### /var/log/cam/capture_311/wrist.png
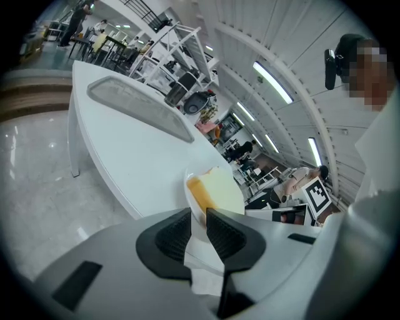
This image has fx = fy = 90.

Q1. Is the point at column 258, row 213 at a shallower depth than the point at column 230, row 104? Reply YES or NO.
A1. YES

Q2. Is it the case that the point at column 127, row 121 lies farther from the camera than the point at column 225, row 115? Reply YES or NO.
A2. NO

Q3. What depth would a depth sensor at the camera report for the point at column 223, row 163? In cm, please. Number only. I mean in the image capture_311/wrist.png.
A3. 52

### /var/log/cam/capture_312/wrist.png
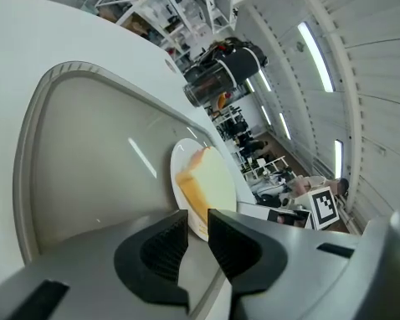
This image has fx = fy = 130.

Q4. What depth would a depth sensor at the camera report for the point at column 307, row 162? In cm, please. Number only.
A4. 371

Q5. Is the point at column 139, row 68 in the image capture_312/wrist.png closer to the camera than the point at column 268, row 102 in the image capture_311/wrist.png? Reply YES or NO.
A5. YES

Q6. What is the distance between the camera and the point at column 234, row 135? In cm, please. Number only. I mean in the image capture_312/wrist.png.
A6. 434

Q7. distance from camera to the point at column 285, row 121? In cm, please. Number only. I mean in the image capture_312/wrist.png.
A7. 388

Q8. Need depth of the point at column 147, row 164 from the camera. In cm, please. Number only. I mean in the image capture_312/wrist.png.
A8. 12

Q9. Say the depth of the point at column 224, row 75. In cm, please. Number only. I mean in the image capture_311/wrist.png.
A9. 319

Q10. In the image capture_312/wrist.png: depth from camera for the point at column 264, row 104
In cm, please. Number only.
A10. 380

